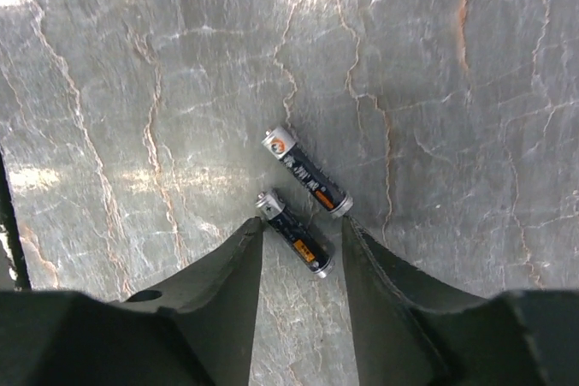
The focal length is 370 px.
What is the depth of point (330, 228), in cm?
15.5
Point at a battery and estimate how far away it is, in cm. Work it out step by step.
Location: (283, 221)
Opposite edges: (259, 193), (327, 272)
Apparent size = sqrt((327 - 259)^2 + (272 - 193)^2) = 104 px
Real size: about 4.3 cm
Depth = focal length * real size / apparent size = 370 * 4.3 / 104 = 15.3 cm
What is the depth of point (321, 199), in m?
0.14
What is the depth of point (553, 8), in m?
0.13
